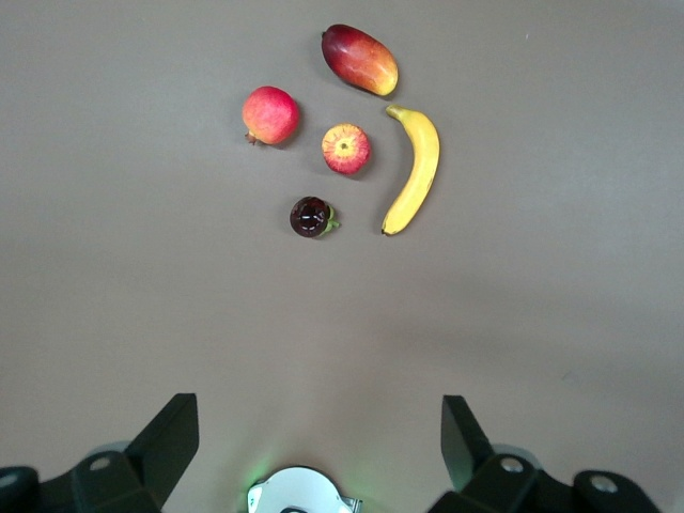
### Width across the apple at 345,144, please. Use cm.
Around 6.7 centimeters, I'd say.

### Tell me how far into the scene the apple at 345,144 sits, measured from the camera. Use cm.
About 57.4 centimeters from the camera.

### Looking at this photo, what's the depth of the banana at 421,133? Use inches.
About 23.3 inches from the camera.

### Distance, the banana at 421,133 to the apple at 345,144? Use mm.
Estimated: 112 millimeters.

